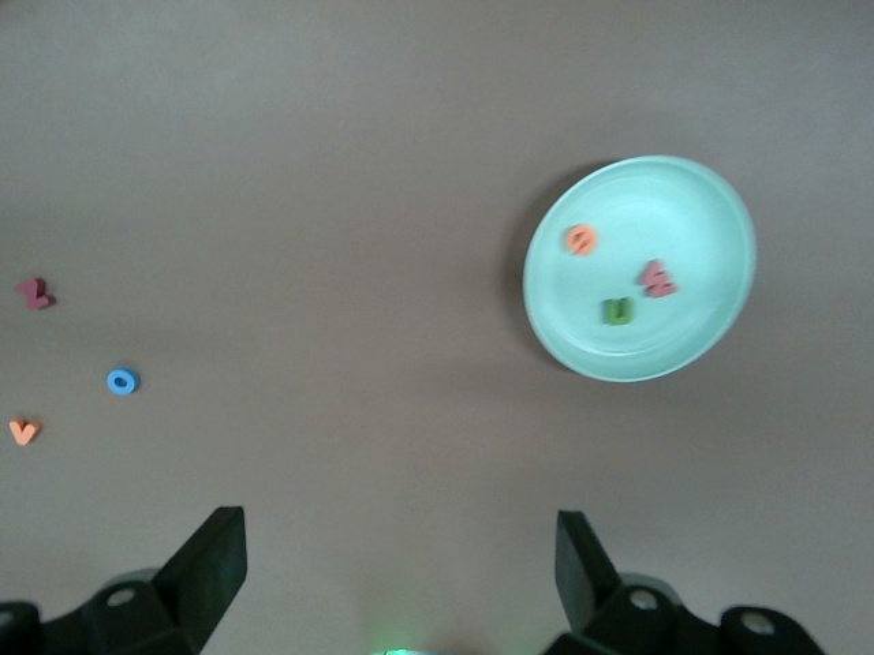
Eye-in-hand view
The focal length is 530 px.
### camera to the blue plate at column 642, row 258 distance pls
18 in

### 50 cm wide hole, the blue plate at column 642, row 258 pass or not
Yes

